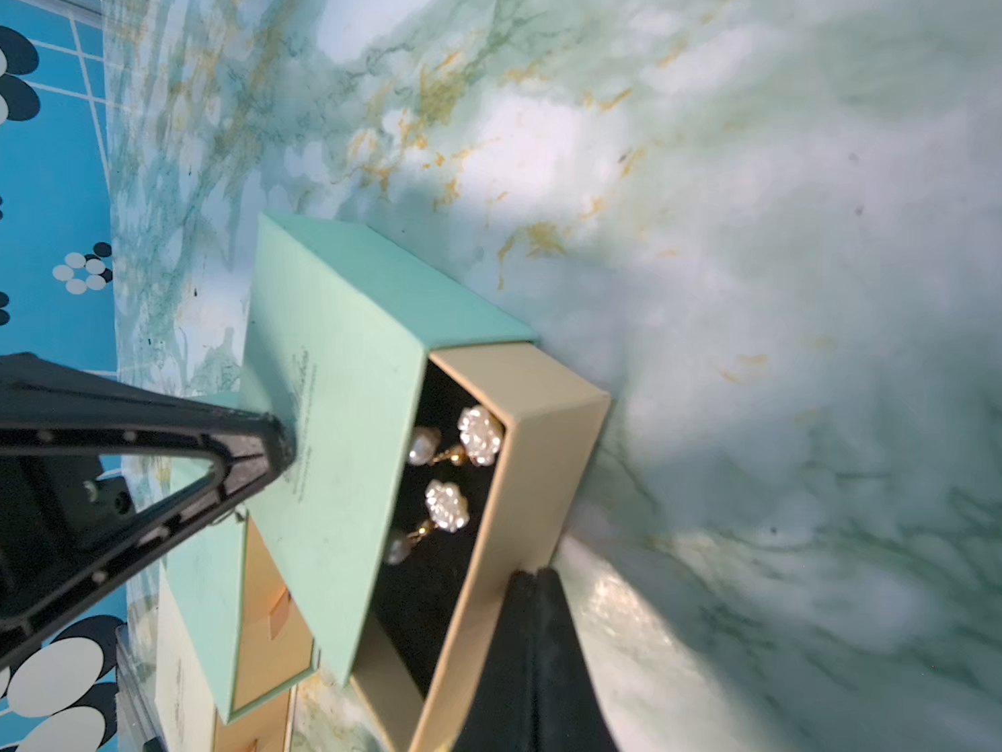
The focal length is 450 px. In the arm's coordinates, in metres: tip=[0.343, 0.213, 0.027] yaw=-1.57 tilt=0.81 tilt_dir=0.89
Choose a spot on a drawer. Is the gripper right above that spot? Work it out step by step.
Drawer: at (552, 419)
Going straight down, the gripper lands at: (565, 567)
Gap right in the image ≈ 0.011 m (as if seen from straight overhead; perspective puts the point's pixel left of the landing spot)
Gap up in the image ≈ 0.036 m
Image right, in the arm's axes = (cos(yaw), sin(yaw)) = (cos(-1.57), sin(-1.57)) = (0.001, -1.000)
Image up, in the arm's axes = (-sin(yaw), cos(yaw)) = (1.000, 0.001)
Move = gap right × image right + gap up × image up = 0.011 × (0.001, -1.000) + 0.036 × (1.000, 0.001) = (0.036, -0.011) m
Goal = tip + move = (0.343, 0.213) + (0.036, -0.011) = (0.379, 0.202) m
Distance to move = √(0.036² + (-0.011)²) = 0.038 m
Lined up (within 0.02 m)? 0.038 ≥ 0.02, so no
